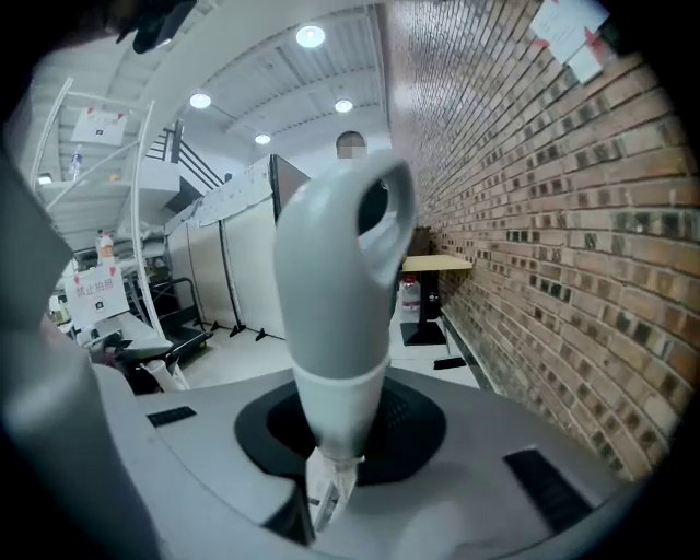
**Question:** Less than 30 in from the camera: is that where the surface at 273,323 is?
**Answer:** No

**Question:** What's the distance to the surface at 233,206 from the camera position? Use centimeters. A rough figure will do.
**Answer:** 140

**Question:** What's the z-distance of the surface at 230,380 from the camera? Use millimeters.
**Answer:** 1012

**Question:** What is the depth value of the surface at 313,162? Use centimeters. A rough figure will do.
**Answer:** 507

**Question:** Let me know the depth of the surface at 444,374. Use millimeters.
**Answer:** 932

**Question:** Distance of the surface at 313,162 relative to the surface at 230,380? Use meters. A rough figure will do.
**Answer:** 6.35

